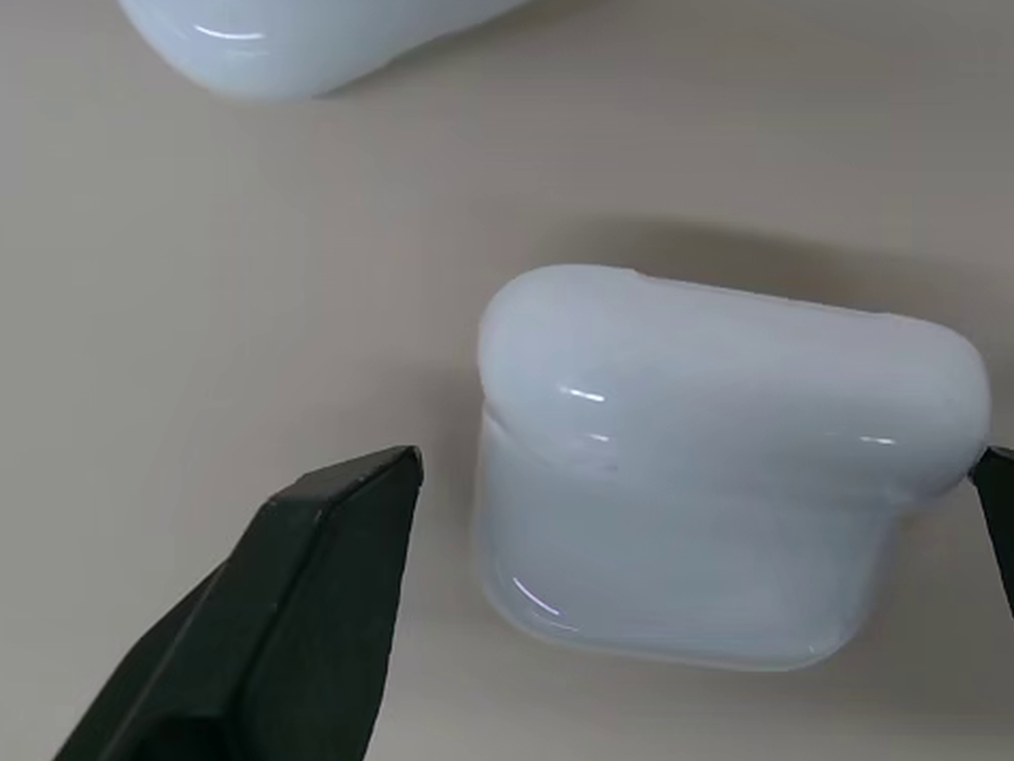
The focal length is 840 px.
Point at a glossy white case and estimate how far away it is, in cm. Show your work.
Position in the image: (723, 480)
Endpoints: (483, 437), (915, 510)
Apparent size = √((915 - 483)² + (510 - 437)²) = 438 px
True size ≈ 4.7 cm
Distance from the camera = focal length · true size / apparent size = 840 · 4.7 / 438 = 9.0 cm
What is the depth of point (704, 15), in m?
0.08
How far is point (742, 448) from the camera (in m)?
0.08
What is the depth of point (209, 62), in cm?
7.5
